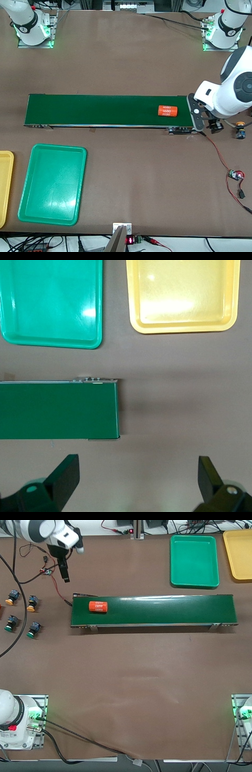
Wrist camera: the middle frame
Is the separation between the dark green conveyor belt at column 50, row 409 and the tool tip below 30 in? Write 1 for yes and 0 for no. 1
